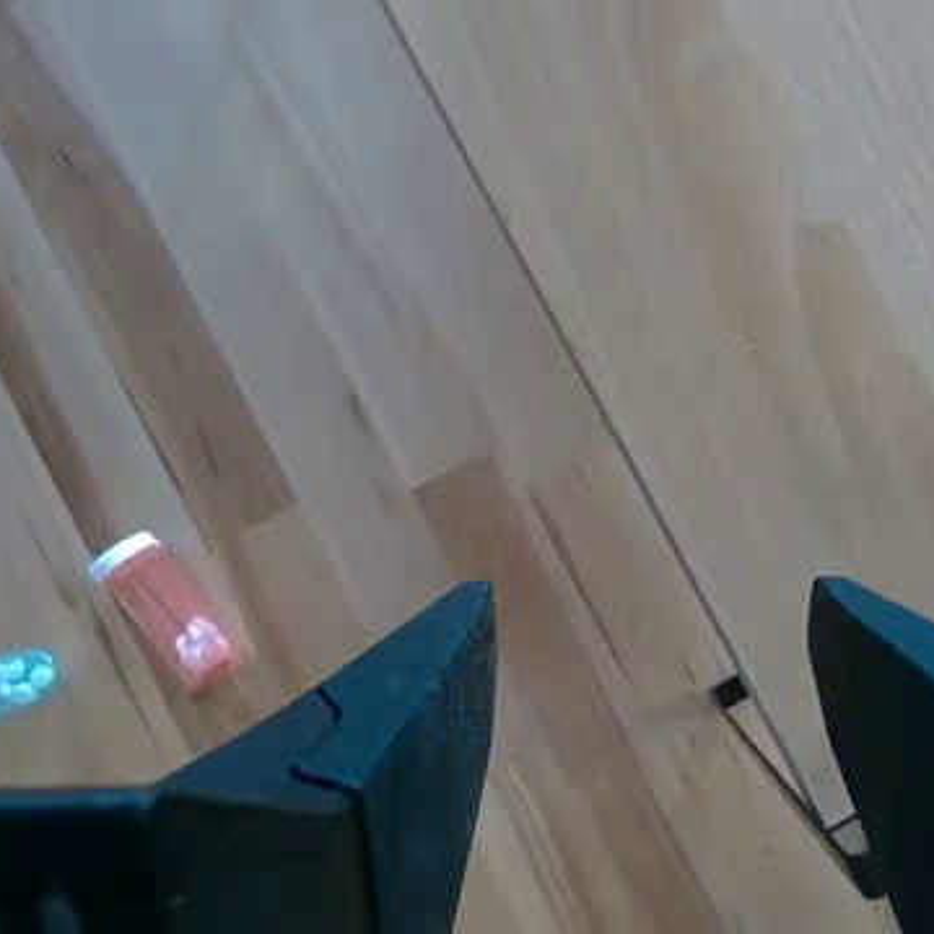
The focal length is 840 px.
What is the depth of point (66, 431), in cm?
35.7
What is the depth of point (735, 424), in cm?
22.3
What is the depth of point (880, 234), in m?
0.232
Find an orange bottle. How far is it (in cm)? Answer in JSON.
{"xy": [136, 569], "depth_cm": 35.1}
